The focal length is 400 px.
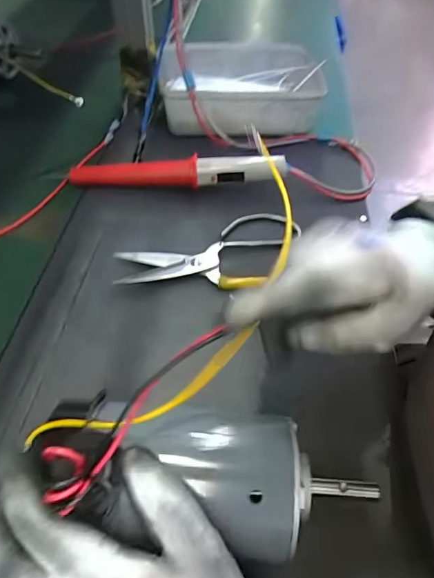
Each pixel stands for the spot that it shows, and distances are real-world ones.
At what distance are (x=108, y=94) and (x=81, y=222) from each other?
0.990 feet

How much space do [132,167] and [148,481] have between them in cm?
35.4

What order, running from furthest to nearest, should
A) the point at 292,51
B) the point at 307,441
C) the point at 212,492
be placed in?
the point at 292,51
the point at 307,441
the point at 212,492

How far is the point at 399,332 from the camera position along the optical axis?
0.224 meters

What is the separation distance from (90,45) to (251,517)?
2.557 ft

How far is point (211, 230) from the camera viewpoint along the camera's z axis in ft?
1.476

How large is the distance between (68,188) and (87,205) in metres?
0.036

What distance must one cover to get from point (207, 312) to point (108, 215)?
17.5 centimetres

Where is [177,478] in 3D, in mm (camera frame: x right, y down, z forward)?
(-20, 97, 215)

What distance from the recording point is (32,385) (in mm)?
346

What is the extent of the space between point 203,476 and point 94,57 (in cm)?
70.2

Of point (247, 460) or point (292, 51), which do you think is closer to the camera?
point (247, 460)

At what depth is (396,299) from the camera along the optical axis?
0.216 metres

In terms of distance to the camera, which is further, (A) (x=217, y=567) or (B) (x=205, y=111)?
(B) (x=205, y=111)

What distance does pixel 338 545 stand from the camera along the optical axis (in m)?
0.281

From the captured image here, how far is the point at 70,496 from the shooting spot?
7.64 inches

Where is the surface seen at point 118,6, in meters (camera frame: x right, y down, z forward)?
(-0.133, -0.379, 0.519)

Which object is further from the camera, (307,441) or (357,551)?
(307,441)

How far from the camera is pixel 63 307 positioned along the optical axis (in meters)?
0.385

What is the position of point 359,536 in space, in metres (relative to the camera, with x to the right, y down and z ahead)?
(0.098, 0.168, 0.282)

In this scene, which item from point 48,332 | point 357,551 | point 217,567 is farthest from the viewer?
point 48,332

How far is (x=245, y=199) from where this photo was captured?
45.6 cm

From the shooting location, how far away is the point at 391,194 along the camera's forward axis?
1.613 metres
